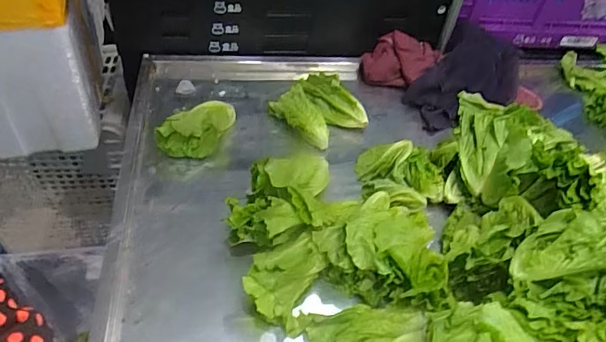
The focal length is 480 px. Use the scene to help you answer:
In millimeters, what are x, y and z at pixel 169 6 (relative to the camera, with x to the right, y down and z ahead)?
(-224, -275, 802)

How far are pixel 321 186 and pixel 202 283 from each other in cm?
20.5

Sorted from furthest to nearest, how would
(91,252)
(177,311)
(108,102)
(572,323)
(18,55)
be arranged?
(91,252), (108,102), (18,55), (177,311), (572,323)

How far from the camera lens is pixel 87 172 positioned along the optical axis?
1140 millimetres

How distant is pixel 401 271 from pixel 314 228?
4.58 inches

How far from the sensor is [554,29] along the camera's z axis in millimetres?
970

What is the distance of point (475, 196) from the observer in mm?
656

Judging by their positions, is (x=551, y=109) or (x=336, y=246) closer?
(x=336, y=246)

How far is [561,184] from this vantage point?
531mm

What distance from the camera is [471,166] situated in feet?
2.20

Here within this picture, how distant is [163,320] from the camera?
55.4 cm

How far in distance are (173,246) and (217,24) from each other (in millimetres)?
409

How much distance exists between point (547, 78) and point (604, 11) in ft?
0.54

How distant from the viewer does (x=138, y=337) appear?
1.752 feet

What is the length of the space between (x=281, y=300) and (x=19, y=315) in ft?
0.91

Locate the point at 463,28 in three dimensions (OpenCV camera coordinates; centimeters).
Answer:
(30.2, -26.9, 90.2)

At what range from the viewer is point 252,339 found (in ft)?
1.81

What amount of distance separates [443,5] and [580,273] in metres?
0.56

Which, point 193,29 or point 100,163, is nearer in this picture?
point 193,29

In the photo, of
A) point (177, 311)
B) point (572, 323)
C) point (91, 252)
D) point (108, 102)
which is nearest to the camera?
point (572, 323)

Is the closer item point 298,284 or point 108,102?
point 298,284

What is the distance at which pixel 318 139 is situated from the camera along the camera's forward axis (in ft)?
2.44

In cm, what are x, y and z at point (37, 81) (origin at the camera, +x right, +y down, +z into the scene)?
(-45.4, -15.3, 81.8)
